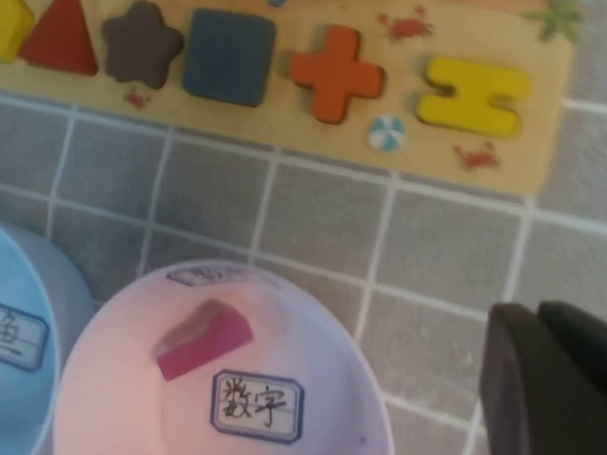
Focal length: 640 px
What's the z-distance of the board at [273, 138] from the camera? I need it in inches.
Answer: 10.0 in
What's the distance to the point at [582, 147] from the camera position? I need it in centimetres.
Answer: 22.6 cm
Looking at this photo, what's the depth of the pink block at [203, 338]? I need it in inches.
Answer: 10.1 in
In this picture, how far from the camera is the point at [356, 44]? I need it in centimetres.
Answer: 23.9 cm
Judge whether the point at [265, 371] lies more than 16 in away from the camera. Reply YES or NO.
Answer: NO
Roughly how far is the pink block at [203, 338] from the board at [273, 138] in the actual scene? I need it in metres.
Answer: 0.086 m
